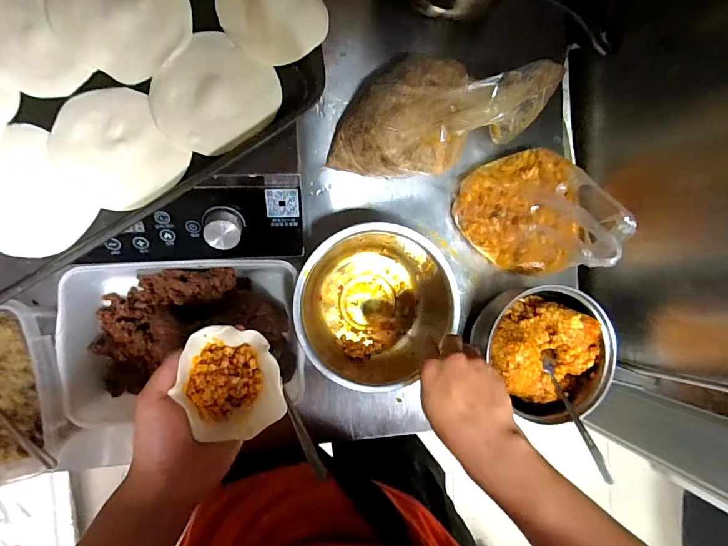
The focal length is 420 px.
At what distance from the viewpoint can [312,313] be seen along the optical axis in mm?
598

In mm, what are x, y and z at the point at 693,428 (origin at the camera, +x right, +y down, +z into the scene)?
(688, 325, 880)

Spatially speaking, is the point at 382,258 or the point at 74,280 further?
the point at 382,258

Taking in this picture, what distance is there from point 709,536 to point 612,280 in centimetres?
147.5

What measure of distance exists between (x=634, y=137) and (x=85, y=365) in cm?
79.0

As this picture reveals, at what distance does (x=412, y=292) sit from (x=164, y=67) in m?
0.412

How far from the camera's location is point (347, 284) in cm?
61.4

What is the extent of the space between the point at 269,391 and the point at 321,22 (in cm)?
34.1

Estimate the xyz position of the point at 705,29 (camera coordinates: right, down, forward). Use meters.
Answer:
(0.405, -0.289, 0.499)

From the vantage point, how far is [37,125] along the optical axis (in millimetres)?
374

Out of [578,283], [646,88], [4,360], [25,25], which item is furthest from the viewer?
[578,283]

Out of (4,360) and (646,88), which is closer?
(4,360)

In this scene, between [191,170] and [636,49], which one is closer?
[191,170]

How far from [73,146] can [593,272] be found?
2.221ft

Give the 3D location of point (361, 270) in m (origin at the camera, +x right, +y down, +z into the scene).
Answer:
(-0.004, -0.004, 0.616)

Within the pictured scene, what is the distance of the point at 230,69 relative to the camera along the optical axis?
15.61 inches

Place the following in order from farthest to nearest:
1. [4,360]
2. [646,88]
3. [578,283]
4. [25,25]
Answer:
[578,283]
[646,88]
[4,360]
[25,25]

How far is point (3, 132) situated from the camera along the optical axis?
1.200 ft

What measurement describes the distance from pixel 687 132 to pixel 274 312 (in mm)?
566

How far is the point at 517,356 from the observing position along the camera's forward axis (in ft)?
1.787

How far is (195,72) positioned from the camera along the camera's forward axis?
39.1cm

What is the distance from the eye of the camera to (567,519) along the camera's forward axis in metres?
0.333

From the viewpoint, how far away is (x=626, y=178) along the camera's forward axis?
1.999 feet
